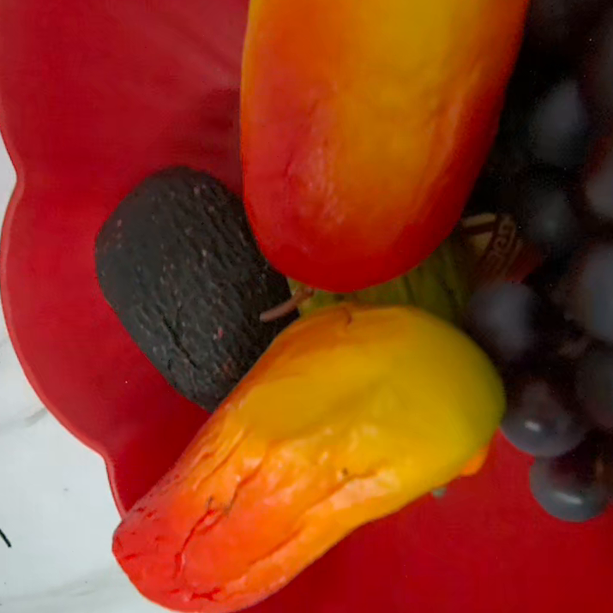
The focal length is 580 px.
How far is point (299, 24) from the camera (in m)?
0.09
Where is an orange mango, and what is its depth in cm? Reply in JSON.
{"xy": [366, 409], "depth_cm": 11.0}
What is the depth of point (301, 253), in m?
0.12
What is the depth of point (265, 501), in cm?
12.8
